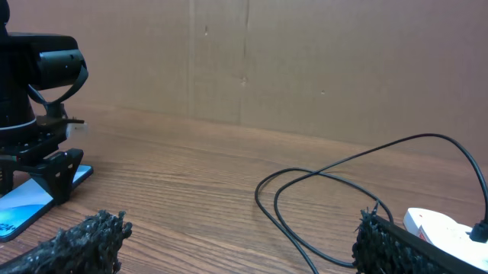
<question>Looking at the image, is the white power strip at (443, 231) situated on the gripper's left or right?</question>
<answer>right</answer>
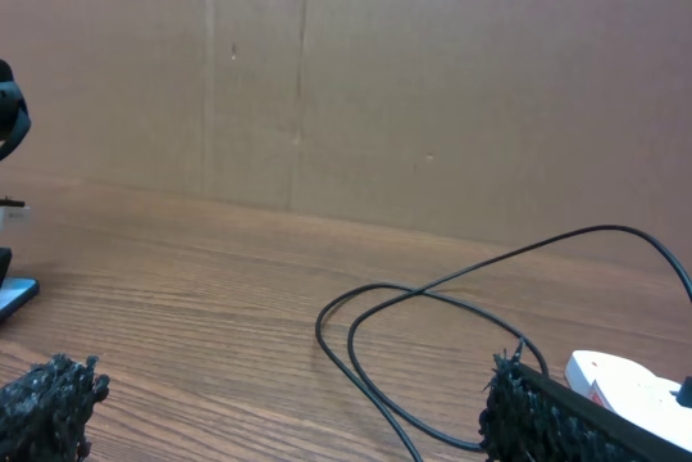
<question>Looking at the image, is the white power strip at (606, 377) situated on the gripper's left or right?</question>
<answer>right</answer>
